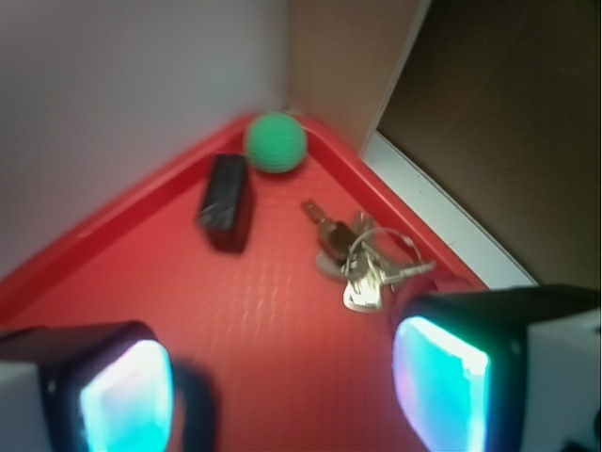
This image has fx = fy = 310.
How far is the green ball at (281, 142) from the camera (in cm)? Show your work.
Physical span ≈ 3.8 cm
Endpoints: (245, 142), (306, 142)
Span in the image = 306 − 245 = 61 px
Depth = focal length × physical span ÷ span in the image = 310 × 3.8 ÷ 61 = 19.3 cm
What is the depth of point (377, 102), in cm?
16.6
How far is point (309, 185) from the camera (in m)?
0.218
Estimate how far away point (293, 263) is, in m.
0.200
